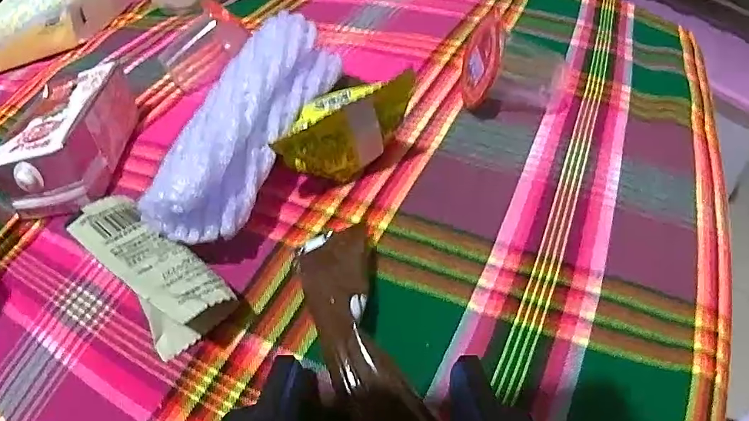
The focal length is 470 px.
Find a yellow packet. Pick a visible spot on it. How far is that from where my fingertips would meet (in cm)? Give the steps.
Where the fingertips would meet: pixel (376, 383), depth ≈ 12.9 cm
Yellow packet: pixel (342, 128), depth ≈ 15.3 cm
Forward = object depth - fingertip depth = 15.3 - 12.9 = 2.4 cm
Right of the fingertips ≈ -1.1 cm
Down from the fingertips ≈ -7.8 cm
Total distance = √(forward² + right² + down²) = √(2.4² + (-1.1)² + (-7.8)²) = 8.2 cm
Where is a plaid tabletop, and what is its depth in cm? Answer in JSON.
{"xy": [569, 213], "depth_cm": 16.2}
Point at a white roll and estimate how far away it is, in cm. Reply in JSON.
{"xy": [238, 128], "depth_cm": 14.5}
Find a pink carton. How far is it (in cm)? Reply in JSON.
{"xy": [65, 140], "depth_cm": 15.6}
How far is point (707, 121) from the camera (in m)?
0.198
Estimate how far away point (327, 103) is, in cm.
16.2
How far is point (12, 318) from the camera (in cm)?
14.7
